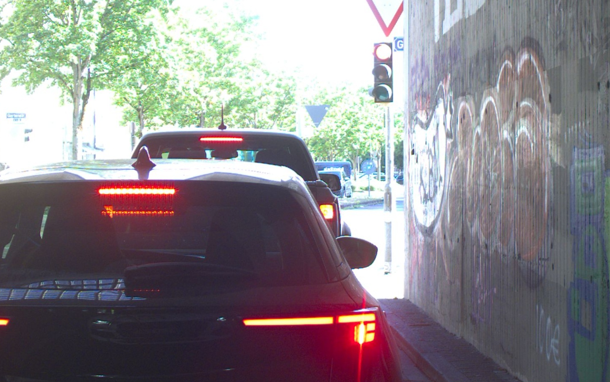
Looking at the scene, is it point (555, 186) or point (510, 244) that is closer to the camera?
point (555, 186)

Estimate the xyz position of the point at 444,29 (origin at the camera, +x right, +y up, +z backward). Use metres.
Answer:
(1.32, 1.52, -13.80)

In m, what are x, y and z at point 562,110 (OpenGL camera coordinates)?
(1.53, 0.47, -8.64)

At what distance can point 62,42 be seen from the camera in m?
54.4

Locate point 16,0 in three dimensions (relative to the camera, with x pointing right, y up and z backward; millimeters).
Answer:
(-13606, 8922, -68213)

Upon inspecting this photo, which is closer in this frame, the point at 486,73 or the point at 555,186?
the point at 555,186

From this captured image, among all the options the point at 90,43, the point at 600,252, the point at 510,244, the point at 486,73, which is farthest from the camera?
the point at 90,43

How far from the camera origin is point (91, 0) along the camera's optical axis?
187 ft

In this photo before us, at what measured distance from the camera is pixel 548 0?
905cm

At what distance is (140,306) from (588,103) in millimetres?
4296

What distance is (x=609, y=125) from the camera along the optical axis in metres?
7.55

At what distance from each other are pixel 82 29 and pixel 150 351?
5241 centimetres

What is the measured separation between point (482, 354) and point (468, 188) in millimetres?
1651

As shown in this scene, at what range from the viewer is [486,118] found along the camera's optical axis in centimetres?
1137

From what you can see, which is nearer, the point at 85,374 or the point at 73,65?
the point at 85,374

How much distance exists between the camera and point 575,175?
8.33 meters

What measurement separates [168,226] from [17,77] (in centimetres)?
5342

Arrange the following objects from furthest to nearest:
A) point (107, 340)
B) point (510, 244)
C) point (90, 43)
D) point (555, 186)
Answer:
point (90, 43) > point (510, 244) > point (555, 186) > point (107, 340)

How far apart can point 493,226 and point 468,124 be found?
4.82 feet

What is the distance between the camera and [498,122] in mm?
10884

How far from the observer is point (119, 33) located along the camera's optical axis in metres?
59.1

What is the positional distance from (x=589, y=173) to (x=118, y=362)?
4.33m

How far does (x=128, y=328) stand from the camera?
4292mm
